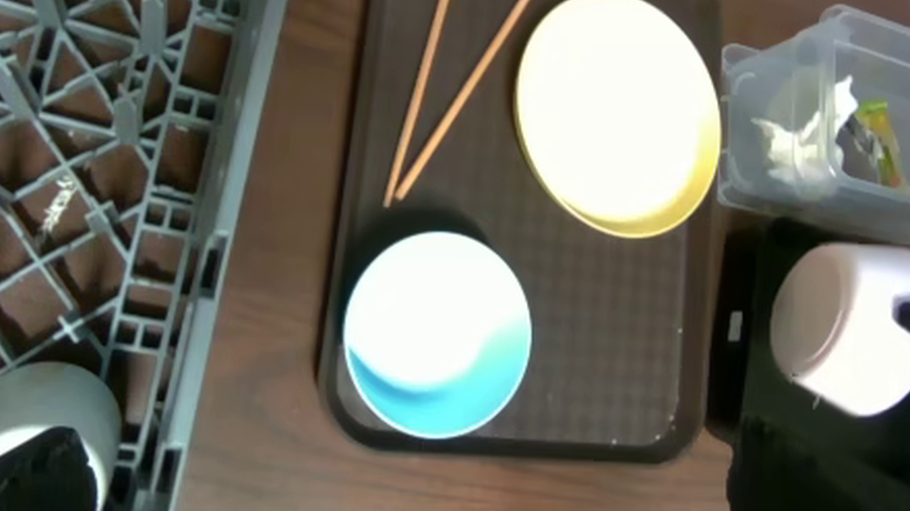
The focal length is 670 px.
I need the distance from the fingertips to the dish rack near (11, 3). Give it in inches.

14.8 inches

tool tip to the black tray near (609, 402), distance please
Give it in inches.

17.2 inches

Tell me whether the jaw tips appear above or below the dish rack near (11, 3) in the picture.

below

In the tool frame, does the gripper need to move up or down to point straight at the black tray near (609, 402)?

down

